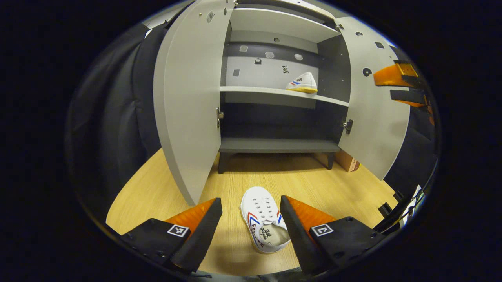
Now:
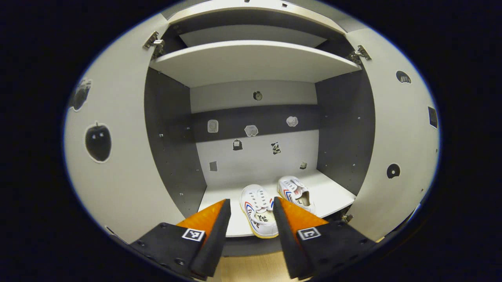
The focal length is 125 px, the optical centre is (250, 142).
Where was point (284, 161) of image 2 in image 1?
hidden
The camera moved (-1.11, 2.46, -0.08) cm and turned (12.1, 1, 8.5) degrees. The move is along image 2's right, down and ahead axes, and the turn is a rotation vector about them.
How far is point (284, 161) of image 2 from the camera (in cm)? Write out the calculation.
Same point in image 1: hidden, so can't triangulate
Estimated depth ≈ 50.1 cm
